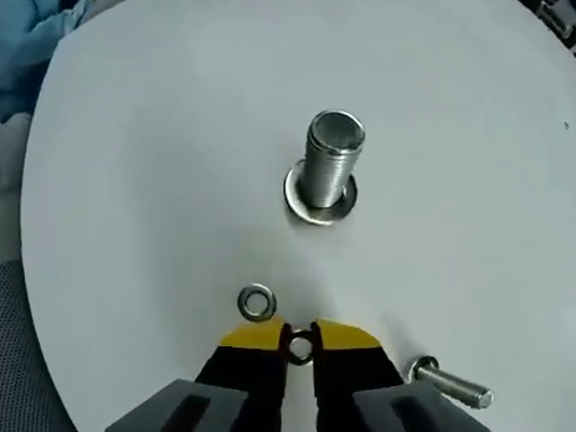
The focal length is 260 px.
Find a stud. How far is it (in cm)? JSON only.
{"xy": [328, 160], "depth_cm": 8.7}
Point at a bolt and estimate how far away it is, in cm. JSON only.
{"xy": [448, 382], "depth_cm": 7.8}
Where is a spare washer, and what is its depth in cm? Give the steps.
Pixel: (257, 304)
Edge pixels: (237, 302), (276, 302)
Apparent size = 276 - 237 = 39 px
Physical size ≈ 2.0 cm
Distance from the camera = focal length × physical size / apparent size = 260 × 2.0 / 39 = 13.3 cm
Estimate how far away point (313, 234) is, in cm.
13.7
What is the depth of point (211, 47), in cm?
18.9
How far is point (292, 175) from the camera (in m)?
0.132
